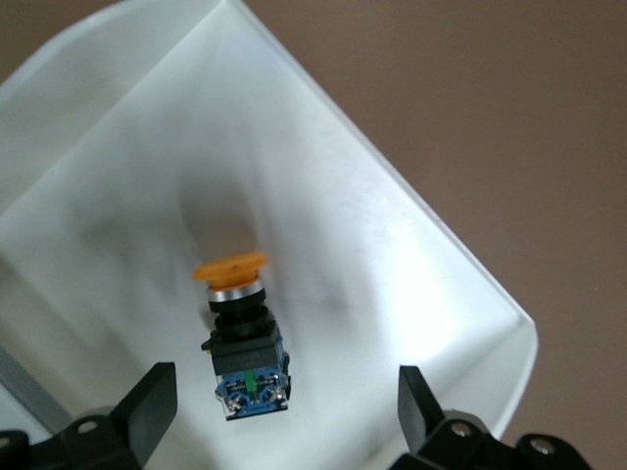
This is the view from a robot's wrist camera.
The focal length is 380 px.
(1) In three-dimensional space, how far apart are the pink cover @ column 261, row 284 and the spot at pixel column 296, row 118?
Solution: No pink cover in this image
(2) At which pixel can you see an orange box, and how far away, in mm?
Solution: Not in view
